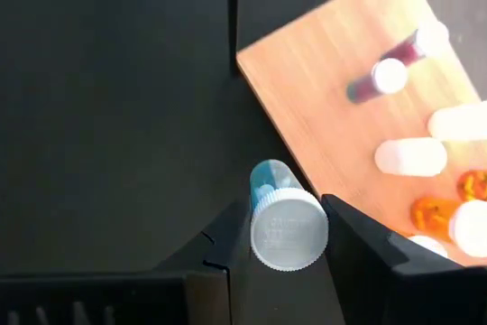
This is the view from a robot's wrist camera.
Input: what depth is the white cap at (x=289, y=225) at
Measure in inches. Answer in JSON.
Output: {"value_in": 3.6}
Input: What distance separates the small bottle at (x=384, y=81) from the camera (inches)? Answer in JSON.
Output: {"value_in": 9.0}
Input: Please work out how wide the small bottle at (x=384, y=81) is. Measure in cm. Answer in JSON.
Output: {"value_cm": 2.1}
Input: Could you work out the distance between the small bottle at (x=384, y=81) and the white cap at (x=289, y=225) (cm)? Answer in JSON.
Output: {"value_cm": 18.1}
